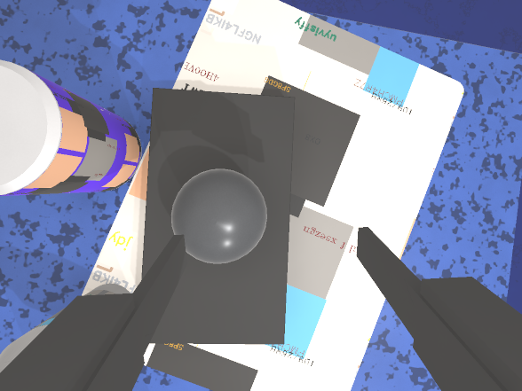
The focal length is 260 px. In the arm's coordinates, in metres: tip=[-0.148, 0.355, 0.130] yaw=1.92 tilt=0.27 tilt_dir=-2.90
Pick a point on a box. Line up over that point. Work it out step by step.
Box: at (249, 150)
Spot straight below the gripper: (265, 223)
Error right in the image ≈ -0.010 m
Error up in the image ≈ 0.058 m
Image right, in the arm's axes = (cos(yaw), sin(yaw)) = (cos(1.92), sin(1.92)) = (-0.342, 0.940)
Image up, in the arm's axes = (-sin(yaw), cos(yaw)) = (-0.940, -0.342)
Move = error right × image right + error up × image up = -0.010 × (-0.342, 0.940) + 0.058 × (-0.940, -0.342) = (-0.051, -0.029) m
New position = tip + move = (-0.148, 0.355) + (-0.051, -0.029) = (-0.199, 0.326) m
Length of the move = √((-0.051)² + (-0.029)²) = 0.059 m
Lined up before moving (within 0.02 m)? 0.059 ≥ 0.02, so no
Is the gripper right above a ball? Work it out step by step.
Ball: at (219, 215)
Spot straight below the gripper: (265, 223)
Error right in the image ≈ -0.028 m
Error up in the image ≈ 0.010 m
Image right, in the arm's axes = (cos(yaw), sin(yaw)) = (cos(1.92), sin(1.92)) = (-0.342, 0.940)
Image up, in the arm's axes = (-sin(yaw), cos(yaw)) = (-0.940, -0.342)
Move = error right × image right + error up × image up = -0.028 × (-0.342, 0.940) + 0.010 × (-0.940, -0.342) = (0.000, -0.030) m
New position = tip + move = (-0.148, 0.355) + (0.000, -0.030) = (-0.148, 0.325) m
Length of the move = √(0.000² + (-0.030)²) = 0.030 m
Lined up (within 0.02 m)? 0.030 ≥ 0.02, so no
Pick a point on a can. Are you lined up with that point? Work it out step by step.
Can: at (51, 137)
Spot straight below the gripper: (265, 223)
Error right in the image ≈ -0.114 m
Error up in the image ≈ 0.056 m
Image right, in the arm's axes = (cos(yaw), sin(yaw)) = (cos(1.92), sin(1.92)) = (-0.342, 0.940)
Image up, in the arm's axes = (-sin(yaw), cos(yaw)) = (-0.940, -0.342)
Move = error right × image right + error up × image up = -0.114 × (-0.342, 0.940) + 0.056 × (-0.940, -0.342) = (-0.014, -0.126) m
New position = tip + move = (-0.148, 0.355) + (-0.014, -0.126) = (-0.162, 0.229) m
Length of the move = √((-0.014)² + (-0.126)²) = 0.127 m
Lined up (within 0.02 m)? 0.127 ≥ 0.02, so no
